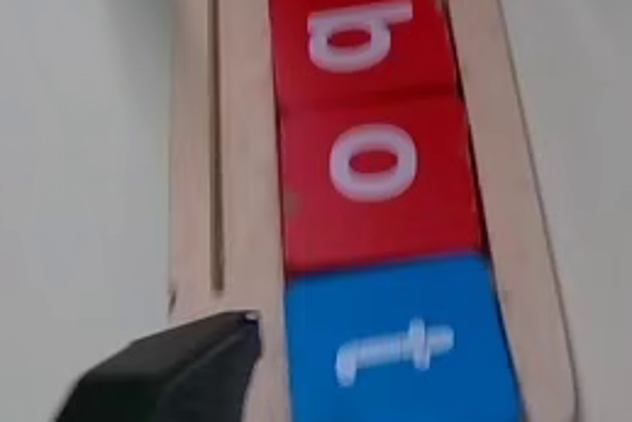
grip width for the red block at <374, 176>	30mm.
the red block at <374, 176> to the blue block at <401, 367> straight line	32mm.
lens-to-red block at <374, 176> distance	152mm.
